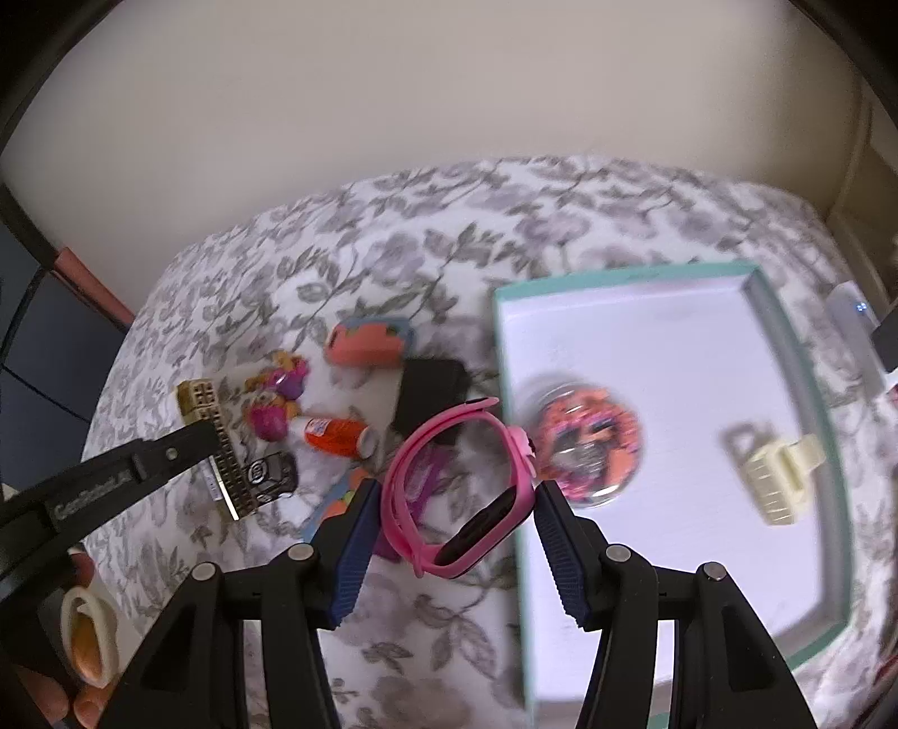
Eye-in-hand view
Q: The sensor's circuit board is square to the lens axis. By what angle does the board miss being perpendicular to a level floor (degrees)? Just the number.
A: 57
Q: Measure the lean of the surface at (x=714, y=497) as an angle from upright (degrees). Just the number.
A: 90
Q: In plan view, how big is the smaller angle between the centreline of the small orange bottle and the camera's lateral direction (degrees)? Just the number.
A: 14
